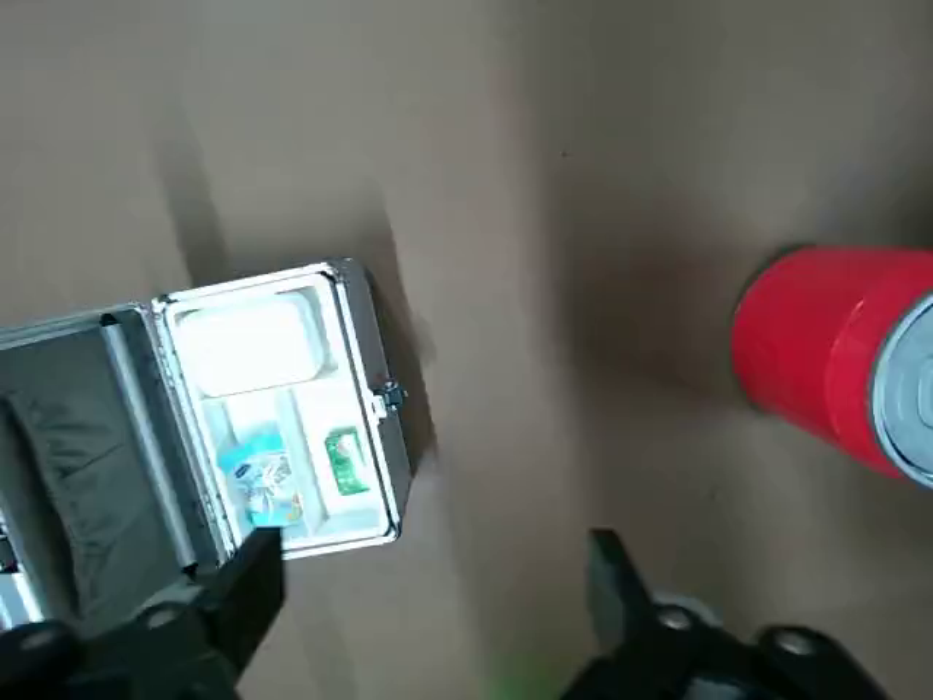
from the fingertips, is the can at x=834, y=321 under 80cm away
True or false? true
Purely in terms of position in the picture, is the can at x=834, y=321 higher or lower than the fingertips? higher
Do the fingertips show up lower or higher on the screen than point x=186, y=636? higher
